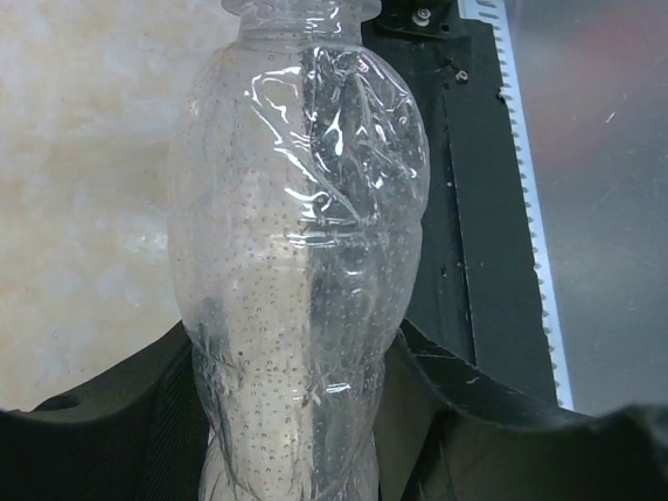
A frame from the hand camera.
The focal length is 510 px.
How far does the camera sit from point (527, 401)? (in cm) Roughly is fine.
8 centimetres.
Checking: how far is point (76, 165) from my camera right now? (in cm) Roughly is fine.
27 centimetres.
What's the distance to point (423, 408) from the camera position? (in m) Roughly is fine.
0.09 metres.
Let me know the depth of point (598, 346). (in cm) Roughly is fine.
35 centimetres.
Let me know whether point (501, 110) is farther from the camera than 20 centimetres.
Yes.
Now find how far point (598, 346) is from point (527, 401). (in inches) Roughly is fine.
12 inches.
